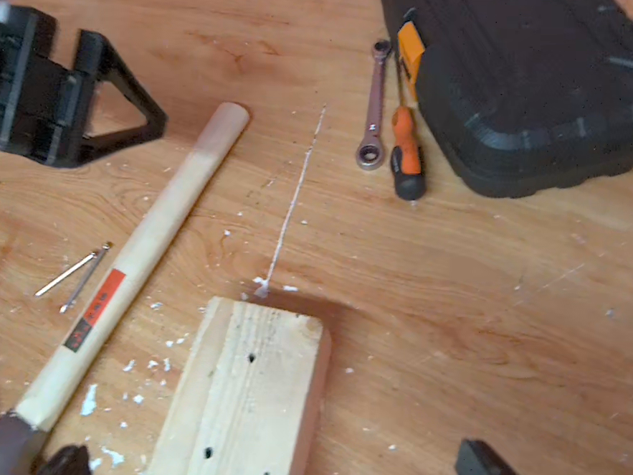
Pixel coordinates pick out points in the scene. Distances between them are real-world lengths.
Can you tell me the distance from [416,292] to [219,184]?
7.38 inches

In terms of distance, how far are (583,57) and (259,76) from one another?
0.28 meters

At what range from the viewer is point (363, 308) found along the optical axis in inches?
13.44

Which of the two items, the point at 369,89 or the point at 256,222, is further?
the point at 369,89

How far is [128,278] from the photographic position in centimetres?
35.8

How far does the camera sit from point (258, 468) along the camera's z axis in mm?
264

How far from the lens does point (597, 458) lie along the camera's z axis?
284 mm

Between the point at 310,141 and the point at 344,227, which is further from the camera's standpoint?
the point at 310,141

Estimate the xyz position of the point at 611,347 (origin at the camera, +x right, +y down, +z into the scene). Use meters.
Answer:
(0.173, 0.059, 0.309)

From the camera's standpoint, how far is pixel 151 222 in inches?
14.99

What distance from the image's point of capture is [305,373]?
284mm

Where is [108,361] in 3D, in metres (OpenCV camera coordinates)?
(-0.154, 0.084, 0.350)

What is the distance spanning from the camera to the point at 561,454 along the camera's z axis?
0.29 m

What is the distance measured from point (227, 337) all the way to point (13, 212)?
0.28m

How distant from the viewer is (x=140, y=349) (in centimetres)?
35.1

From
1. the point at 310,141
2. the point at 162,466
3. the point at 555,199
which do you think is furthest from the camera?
the point at 310,141

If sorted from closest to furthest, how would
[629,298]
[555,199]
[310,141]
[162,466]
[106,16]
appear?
[162,466], [629,298], [555,199], [310,141], [106,16]

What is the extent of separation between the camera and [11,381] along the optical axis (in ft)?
1.16

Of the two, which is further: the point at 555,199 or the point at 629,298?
the point at 555,199

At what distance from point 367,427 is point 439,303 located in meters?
0.09

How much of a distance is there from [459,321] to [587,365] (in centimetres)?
7.3

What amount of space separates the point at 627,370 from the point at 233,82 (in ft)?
1.25

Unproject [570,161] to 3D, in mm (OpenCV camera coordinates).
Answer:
(161, -47, 323)
